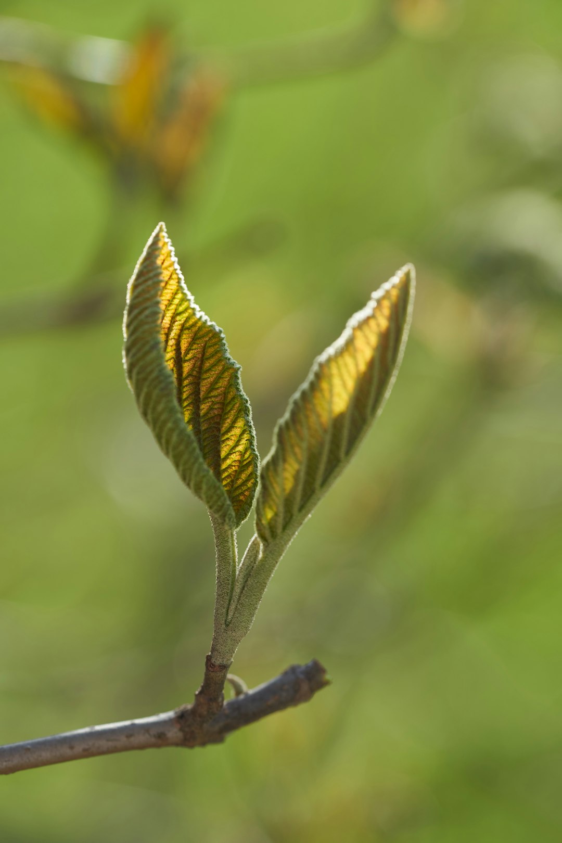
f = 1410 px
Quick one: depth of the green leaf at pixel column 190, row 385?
It's 20.9 centimeters away.
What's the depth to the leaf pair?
About 20.9 centimeters from the camera.
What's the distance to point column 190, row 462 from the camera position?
Depth: 19.4 centimeters.
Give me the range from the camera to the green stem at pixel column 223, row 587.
20.6 centimeters, roughly.
